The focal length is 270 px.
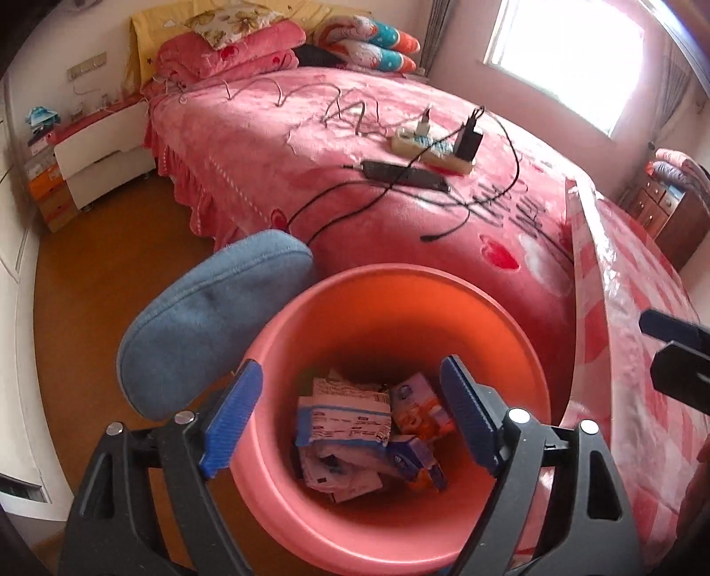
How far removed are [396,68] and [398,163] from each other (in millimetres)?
1750

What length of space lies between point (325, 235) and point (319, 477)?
0.263m

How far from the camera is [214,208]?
0.550 metres

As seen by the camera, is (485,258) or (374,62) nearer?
(485,258)

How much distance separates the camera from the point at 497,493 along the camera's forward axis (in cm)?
4.3

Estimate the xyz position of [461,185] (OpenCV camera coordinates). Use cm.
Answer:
(18.6, -17.6, 40.8)

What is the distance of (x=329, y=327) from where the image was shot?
0.204 metres

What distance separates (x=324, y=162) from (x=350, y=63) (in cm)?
156.0

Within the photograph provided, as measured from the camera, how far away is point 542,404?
0.504 feet

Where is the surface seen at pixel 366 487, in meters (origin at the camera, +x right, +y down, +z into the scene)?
(0.014, 0.180, 0.200)

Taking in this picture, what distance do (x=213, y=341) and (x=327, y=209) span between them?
210 millimetres

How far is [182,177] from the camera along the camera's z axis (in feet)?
2.045

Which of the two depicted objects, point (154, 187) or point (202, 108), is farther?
point (154, 187)

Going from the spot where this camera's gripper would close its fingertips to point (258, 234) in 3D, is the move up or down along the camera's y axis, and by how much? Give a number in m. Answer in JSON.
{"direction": "up", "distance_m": 0.090}

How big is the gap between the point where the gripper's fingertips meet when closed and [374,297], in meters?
0.088

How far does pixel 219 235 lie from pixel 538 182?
2.568 ft

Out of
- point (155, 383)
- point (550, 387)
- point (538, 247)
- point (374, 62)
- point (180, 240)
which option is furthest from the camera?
point (374, 62)

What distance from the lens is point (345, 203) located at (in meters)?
0.331

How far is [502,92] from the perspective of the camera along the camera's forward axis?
177.6cm

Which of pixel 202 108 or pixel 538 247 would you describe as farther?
pixel 202 108

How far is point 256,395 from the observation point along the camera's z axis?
3.98 inches

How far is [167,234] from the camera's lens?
859 millimetres

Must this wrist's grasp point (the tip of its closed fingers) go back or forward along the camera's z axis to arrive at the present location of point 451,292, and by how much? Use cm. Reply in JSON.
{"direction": "forward", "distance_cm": 8.2}

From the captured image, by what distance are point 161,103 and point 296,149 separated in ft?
3.122

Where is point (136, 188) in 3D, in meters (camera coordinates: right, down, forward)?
(-1.110, -0.526, 1.012)

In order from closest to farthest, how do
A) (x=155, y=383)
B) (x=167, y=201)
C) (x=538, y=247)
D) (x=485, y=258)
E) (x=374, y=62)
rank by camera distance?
(x=155, y=383) → (x=485, y=258) → (x=538, y=247) → (x=167, y=201) → (x=374, y=62)

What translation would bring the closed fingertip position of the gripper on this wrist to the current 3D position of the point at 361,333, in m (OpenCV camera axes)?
(0.009, 0.004, 0.102)
